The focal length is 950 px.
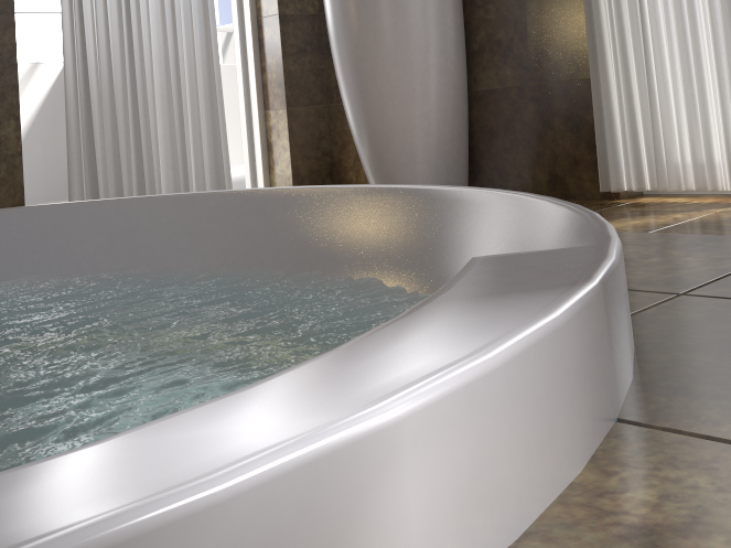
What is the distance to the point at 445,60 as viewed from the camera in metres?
2.89

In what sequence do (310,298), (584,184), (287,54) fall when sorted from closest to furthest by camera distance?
1. (310,298)
2. (584,184)
3. (287,54)

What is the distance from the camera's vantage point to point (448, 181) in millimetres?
3037

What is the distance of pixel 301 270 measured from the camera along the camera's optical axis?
1.60 metres

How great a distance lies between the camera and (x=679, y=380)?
714 mm

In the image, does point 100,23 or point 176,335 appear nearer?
point 176,335

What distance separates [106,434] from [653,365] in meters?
0.46

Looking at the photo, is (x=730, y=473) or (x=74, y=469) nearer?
(x=74, y=469)

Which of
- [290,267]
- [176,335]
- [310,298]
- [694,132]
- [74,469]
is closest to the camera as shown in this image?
[74,469]

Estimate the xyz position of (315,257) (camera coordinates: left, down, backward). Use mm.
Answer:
(79, -28, -1583)

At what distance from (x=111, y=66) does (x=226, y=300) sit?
5.92 feet

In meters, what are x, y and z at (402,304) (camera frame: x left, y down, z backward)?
(-0.05, 0.04, -1.29)

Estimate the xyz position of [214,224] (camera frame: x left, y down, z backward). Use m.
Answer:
(0.27, -0.09, -1.75)

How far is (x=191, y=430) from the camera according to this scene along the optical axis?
0.44 metres

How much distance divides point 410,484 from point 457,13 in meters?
2.63

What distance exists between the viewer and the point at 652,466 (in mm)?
574

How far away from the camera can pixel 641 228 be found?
2.22 metres

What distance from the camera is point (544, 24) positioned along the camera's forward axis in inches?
112

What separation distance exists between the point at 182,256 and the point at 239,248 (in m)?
0.12

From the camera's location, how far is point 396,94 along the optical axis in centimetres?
286

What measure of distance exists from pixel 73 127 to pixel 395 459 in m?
2.70

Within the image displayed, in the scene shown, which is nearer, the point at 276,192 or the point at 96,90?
the point at 276,192

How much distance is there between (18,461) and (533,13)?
2365 mm
